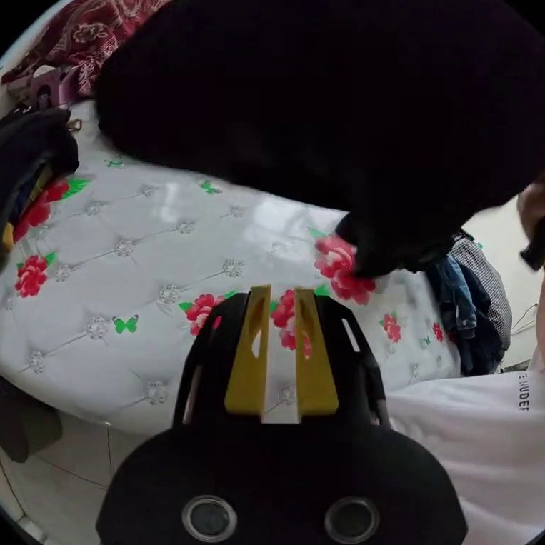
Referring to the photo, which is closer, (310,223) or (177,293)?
(177,293)

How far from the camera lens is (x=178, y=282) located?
350 mm

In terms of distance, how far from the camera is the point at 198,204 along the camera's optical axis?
44.9 centimetres

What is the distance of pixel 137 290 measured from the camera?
310 millimetres

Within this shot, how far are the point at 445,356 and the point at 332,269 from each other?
68.7 centimetres

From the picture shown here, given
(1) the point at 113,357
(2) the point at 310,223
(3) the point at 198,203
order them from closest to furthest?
(1) the point at 113,357
(3) the point at 198,203
(2) the point at 310,223

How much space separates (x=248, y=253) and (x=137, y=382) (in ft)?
1.080

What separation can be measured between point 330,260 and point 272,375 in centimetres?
34.0

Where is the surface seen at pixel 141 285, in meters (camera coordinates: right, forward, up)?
(-0.236, 0.316, -0.019)

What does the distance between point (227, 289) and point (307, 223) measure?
320 millimetres

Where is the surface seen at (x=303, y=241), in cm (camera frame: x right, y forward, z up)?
(8.4, 53.1, 8.5)

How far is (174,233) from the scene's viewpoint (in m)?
0.391

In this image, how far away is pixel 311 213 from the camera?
602 mm

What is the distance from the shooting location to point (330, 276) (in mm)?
509

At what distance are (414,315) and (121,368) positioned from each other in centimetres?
84.5

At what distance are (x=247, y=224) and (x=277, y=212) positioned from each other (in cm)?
10.9

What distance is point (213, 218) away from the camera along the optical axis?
0.450m

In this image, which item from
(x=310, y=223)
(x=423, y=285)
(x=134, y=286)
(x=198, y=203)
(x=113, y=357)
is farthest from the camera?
(x=423, y=285)

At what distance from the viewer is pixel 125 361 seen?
0.245 m

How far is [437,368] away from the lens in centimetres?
54.7

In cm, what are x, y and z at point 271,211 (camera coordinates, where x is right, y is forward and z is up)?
(-0.3, 53.6, 16.8)

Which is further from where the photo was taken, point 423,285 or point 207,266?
point 423,285

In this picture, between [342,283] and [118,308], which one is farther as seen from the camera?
[342,283]
